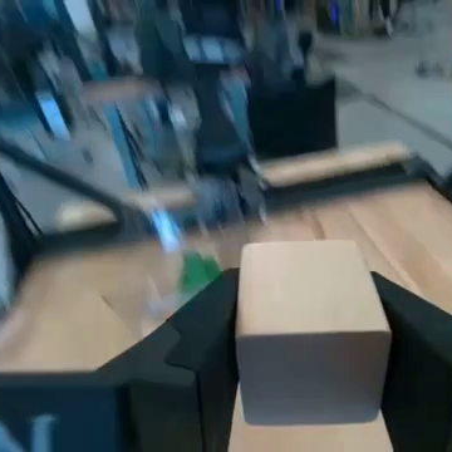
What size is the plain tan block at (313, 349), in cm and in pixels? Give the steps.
Actual span ≈ 4.2 cm
Edge pixels: (310, 241), (316, 423)
Span in the image = √((316 - 310)² + (423 - 241)²) = 182 px
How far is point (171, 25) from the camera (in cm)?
35.3
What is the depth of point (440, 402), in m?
0.063
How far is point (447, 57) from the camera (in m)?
4.613
